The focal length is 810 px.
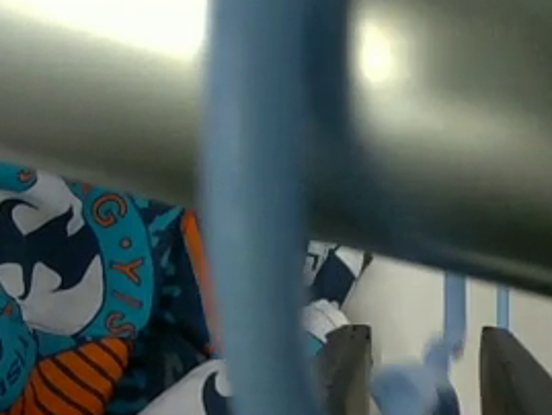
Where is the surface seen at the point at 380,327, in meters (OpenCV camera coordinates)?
(0.069, 0.078, 0.521)

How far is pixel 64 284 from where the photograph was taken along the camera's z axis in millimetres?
460

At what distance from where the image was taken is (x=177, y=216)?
0.52 m

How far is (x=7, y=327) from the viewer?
0.39 metres

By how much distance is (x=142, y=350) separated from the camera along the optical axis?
19.25 inches

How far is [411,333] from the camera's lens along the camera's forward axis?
514mm

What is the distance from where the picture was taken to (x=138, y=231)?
19.87 inches

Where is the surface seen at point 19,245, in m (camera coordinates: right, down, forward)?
(-0.124, 0.019, 0.428)

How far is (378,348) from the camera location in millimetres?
517

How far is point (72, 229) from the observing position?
47.9cm

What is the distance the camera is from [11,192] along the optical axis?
418 millimetres

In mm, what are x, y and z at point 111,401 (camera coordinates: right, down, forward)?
(-91, 110, 475)
